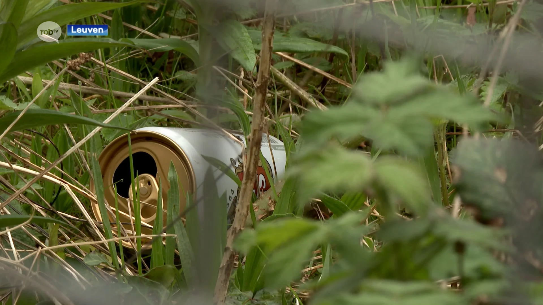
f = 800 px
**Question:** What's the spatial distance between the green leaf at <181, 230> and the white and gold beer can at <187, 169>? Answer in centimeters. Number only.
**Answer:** 5.9

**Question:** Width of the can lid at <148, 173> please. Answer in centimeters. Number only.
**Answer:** 6.1

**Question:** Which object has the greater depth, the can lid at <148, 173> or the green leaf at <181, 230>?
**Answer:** can lid

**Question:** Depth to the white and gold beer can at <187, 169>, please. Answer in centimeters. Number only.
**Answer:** 42.5

